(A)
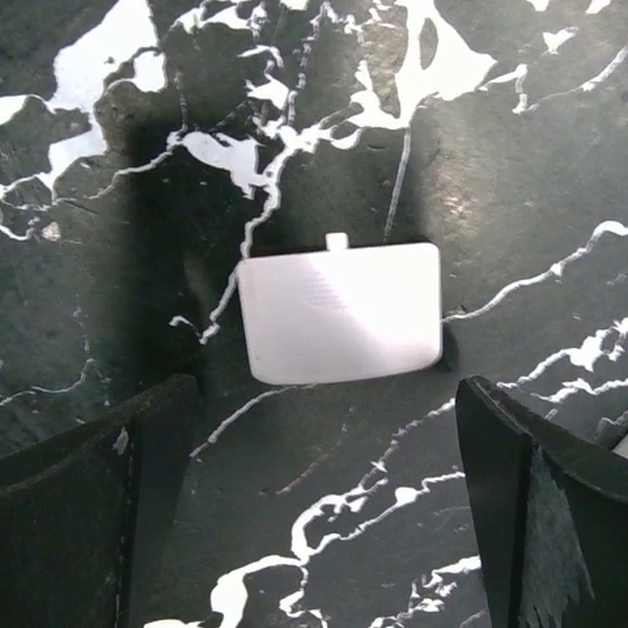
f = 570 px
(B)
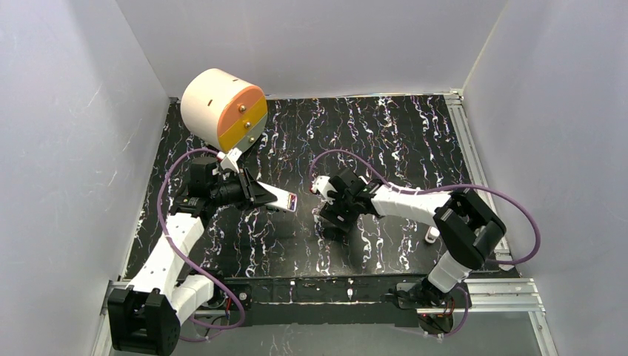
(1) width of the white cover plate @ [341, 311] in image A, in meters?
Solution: 0.050
